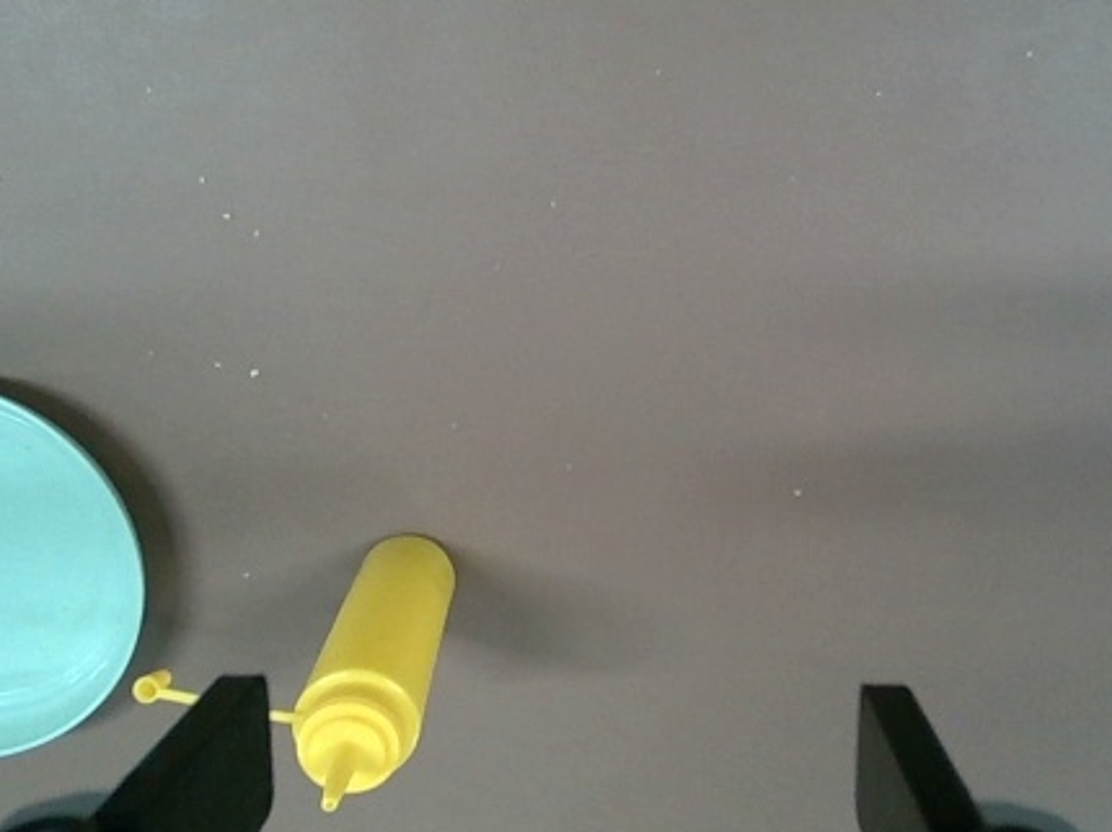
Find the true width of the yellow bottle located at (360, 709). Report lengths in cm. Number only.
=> 4.7
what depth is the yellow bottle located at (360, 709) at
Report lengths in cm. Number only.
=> 36.5
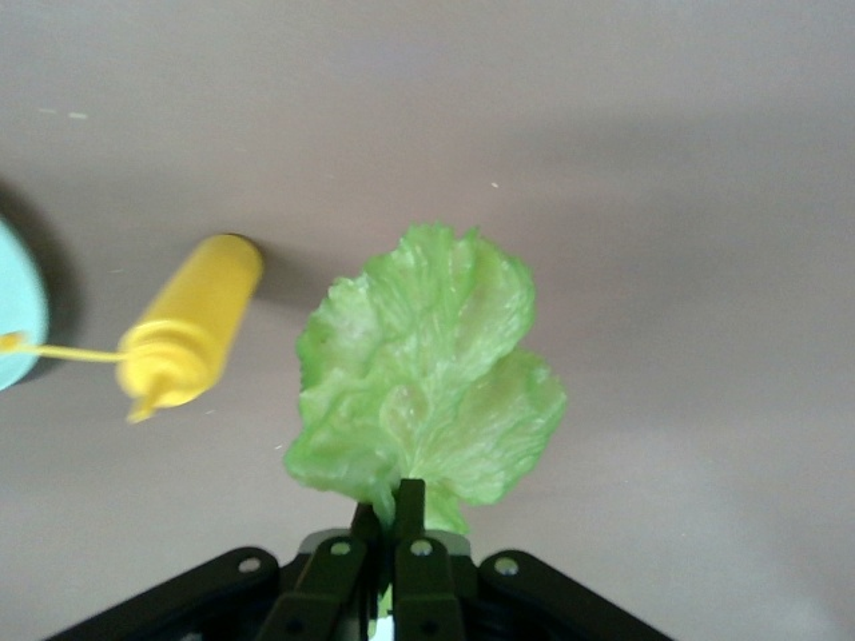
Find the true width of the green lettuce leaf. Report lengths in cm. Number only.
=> 9.0
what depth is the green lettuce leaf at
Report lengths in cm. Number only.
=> 17.0
